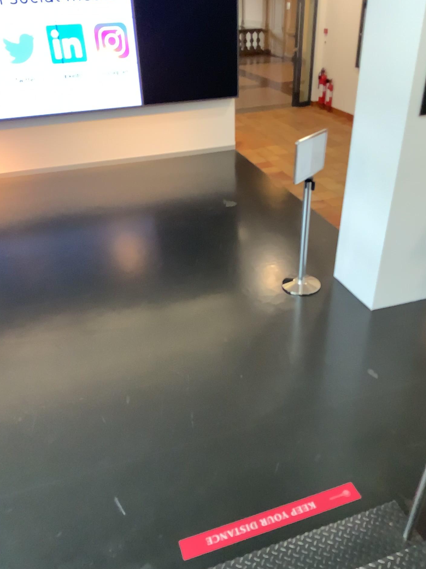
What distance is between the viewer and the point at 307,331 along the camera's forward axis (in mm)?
3824

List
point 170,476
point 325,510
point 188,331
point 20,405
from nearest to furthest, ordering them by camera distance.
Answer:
1. point 325,510
2. point 170,476
3. point 20,405
4. point 188,331

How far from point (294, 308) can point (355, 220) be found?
91 cm

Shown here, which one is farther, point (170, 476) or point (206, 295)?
point (206, 295)

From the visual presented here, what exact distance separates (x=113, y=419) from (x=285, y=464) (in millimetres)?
1124

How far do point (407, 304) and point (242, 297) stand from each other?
1.42 metres

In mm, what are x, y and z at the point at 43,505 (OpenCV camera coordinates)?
(-916, 1191, 2582)

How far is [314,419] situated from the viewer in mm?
3048

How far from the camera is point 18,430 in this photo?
3023mm

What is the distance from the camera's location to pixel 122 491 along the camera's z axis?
2637 mm

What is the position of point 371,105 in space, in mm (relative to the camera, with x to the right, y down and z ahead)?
(1160, -1316, 3471)

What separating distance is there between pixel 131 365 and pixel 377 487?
183 centimetres

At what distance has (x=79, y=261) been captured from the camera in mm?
4943

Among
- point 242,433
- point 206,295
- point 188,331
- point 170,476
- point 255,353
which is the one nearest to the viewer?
point 170,476

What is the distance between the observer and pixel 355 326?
12.7 ft

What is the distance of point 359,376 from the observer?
11.0ft

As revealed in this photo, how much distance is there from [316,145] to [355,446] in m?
2.42

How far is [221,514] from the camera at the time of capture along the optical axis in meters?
2.50

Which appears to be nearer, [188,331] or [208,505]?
[208,505]

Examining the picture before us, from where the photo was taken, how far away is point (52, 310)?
13.7 ft

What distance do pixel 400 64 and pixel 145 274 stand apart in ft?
9.18

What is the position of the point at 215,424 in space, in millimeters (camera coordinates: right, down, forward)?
(14, 886, 3037)

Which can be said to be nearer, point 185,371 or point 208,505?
point 208,505
